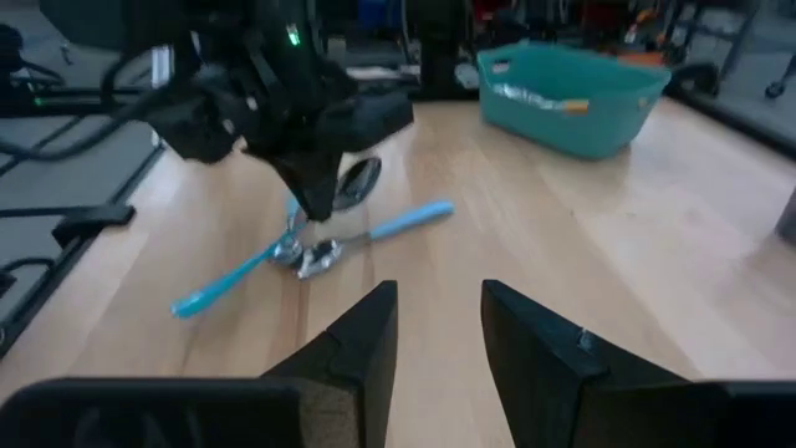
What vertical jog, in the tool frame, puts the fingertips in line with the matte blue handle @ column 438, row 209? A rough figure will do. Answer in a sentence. Go 0.06 m down.
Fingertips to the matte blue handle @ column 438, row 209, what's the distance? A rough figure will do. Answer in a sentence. I estimate 0.26 m.
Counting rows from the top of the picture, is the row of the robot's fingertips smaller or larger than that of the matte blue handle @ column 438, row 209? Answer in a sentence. The row number is larger for the robot's fingertips.
